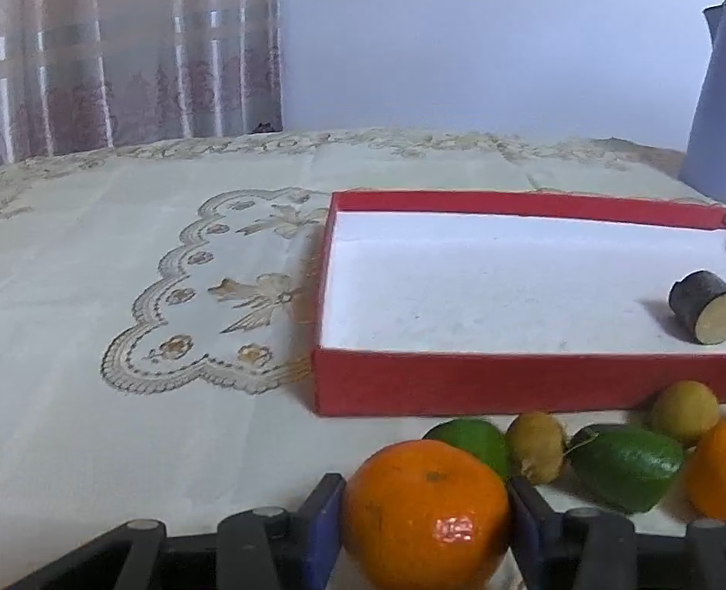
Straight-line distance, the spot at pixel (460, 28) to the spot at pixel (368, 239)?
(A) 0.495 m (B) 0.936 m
(B) 0.936 m
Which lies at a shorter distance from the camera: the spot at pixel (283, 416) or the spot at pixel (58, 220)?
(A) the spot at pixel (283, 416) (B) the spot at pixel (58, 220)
(A) the spot at pixel (283, 416)
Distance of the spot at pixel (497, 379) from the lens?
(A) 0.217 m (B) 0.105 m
(A) 0.217 m
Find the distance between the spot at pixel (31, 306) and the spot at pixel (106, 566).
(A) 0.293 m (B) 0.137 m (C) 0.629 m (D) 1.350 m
(A) 0.293 m
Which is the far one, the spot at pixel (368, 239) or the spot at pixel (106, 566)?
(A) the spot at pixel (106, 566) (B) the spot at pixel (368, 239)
(B) the spot at pixel (368, 239)
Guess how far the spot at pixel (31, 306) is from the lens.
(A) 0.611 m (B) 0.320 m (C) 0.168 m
(B) 0.320 m
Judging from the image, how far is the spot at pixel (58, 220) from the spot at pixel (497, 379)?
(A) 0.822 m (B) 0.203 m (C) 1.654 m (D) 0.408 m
(D) 0.408 m
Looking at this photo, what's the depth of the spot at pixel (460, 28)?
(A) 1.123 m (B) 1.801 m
(A) 1.123 m
